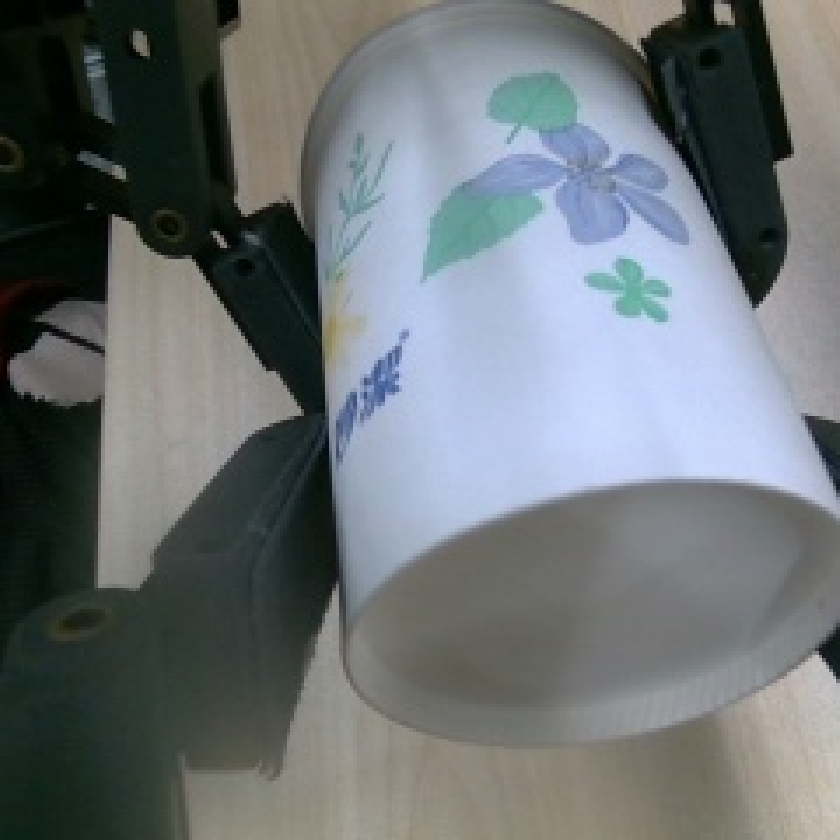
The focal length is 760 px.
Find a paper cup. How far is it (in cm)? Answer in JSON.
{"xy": [600, 547], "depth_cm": 6.0}
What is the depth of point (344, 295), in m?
0.079
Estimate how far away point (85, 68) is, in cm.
9.8
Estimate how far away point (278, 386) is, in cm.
17.3
